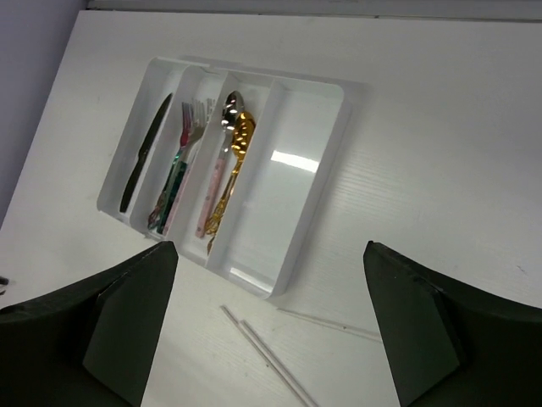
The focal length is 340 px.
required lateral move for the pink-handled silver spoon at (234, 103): left
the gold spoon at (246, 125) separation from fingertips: 12.7 inches
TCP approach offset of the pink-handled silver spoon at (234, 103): 12.6 inches
